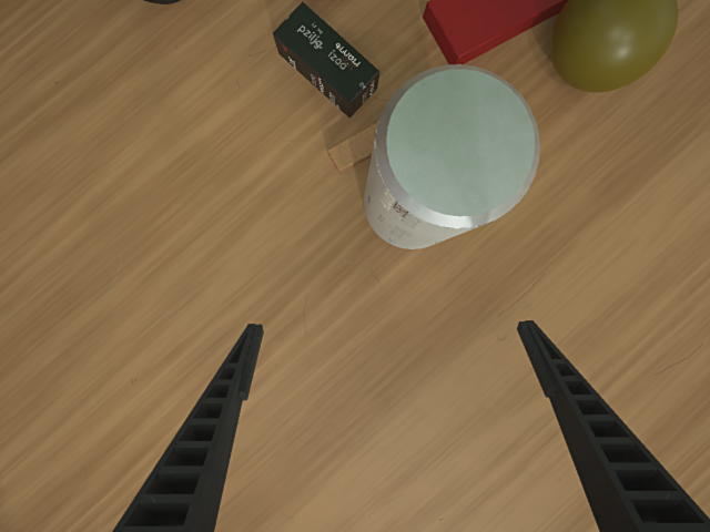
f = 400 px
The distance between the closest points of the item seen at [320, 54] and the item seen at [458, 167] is 3.9 cm.
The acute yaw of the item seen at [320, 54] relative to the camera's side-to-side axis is 42 degrees.
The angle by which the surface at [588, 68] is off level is 76 degrees.
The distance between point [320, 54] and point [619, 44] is 17.4 cm.
